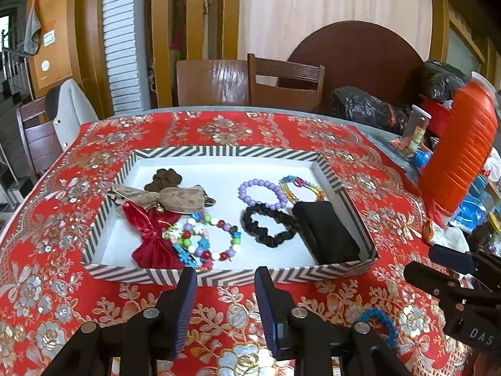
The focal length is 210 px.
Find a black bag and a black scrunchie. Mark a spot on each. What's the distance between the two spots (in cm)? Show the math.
Black bag: pixel (350, 103), depth ≈ 69.4 cm
Black scrunchie: pixel (250, 225), depth ≈ 25.7 cm
Offset in the image plane ≈ 70.0 cm
Depth offset = 69.4 − 25.7 = 43.7 cm
Straight-line distance = √(offset in the image plane² + depth offset²) = √(70.0² + 43.7²) = 82.5 cm
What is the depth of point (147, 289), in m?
0.206
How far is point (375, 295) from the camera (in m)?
0.199
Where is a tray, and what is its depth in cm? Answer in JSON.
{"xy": [219, 169], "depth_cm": 34.8}
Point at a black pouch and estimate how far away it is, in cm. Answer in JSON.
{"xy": [325, 234], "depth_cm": 22.9}
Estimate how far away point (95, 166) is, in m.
0.368
